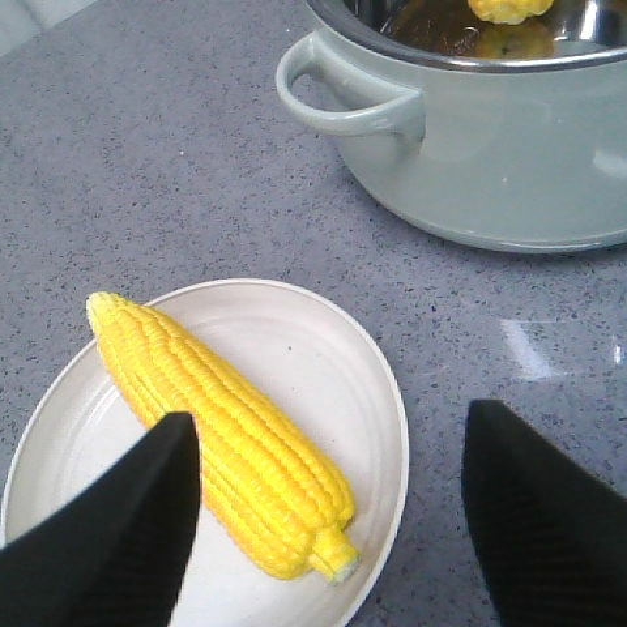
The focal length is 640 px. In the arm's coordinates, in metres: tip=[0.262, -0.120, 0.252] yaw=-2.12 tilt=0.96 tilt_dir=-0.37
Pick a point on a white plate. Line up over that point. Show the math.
White plate: at (288, 338)
Where the gripper would land: (429, 584)
Gap right in the picture ~ -0.064 m
Gap up in the picture ~ 0.122 m
Picture right, in the arm's axes = (cos(yaw), sin(yaw)) = (cos(-2.12), sin(-2.12)) = (-0.522, -0.853)
Picture up, in the arm's axes = (-sin(yaw), cos(yaw)) = (0.853, -0.522)
Move = gap right * picture right + gap up * picture up = -0.064 * (-0.522, -0.853) + 0.122 * (0.853, -0.522) = (0.137, -0.009) m
Goal = tip + move = (0.262, -0.120) + (0.137, -0.009) = (0.399, -0.129) m
Distance to move = sqrt(0.137**2 + (-0.009)**2) = 0.137 m
Lined up before moving (within 0.02 m)? 0.137 >= 0.02, so no
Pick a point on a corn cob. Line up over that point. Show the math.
Corn cob: at (282, 499)
Where the gripper would land: (429, 584)
Gap right in the picture ~ -0.053 m
Gap up in the picture ~ 0.029 m
Picture right, in the arm's axes = (cos(yaw), sin(yaw)) = (cos(-2.12), sin(-2.12)) = (-0.522, -0.853)
Picture up, in the arm's axes = (-sin(yaw), cos(yaw)) = (0.853, -0.522)
Move = gap right * picture right + gap up * picture up = -0.053 * (-0.522, -0.853) + 0.029 * (0.853, -0.522) = (0.052, 0.030) m
Goal = tip + move = (0.262, -0.120) + (0.052, 0.030) = (0.314, -0.090) m
Distance to move = sqrt(0.052**2 + 0.030**2) = 0.060 m
Lined up before moving (within 0.02 m)? 0.060 >= 0.02, so no
